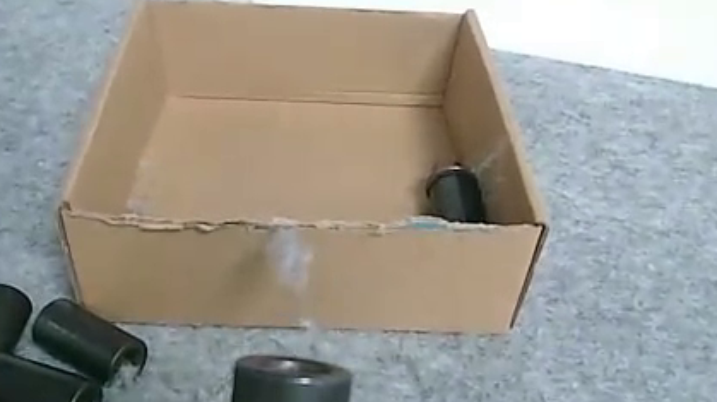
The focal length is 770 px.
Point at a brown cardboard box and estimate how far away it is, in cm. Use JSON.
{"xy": [262, 146], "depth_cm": 34.9}
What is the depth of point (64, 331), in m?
0.245
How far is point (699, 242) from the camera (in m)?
0.319
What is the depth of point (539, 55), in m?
0.435
